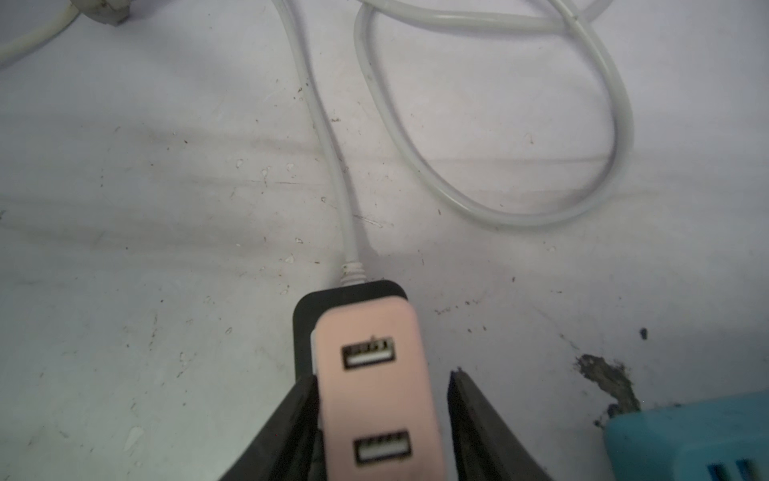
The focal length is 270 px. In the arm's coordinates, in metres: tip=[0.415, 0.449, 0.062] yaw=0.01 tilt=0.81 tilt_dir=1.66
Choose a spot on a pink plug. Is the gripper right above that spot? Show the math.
Pink plug: pixel (375, 396)
Going straight down, the gripper lands at: (376, 386)
Gap right in the picture ~ 0.003 m
Gap up in the picture ~ 0.004 m
Picture right, in the arm's axes = (cos(yaw), sin(yaw)) = (cos(0.01), sin(0.01)) = (1.000, 0.010)
Picture up, in the arm's axes = (-sin(yaw), cos(yaw)) = (-0.010, 1.000)
Move = gap right * picture right + gap up * picture up = 0.003 * (1.000, 0.010) + 0.004 * (-0.010, 1.000) = (0.003, 0.004) m
Goal = tip + move = (0.415, 0.449) + (0.003, 0.004) = (0.418, 0.453) m
Distance to move = sqrt(0.003**2 + 0.004**2) = 0.005 m
Lined up (within 0.02 m)? 0.005 < 0.02, so yes
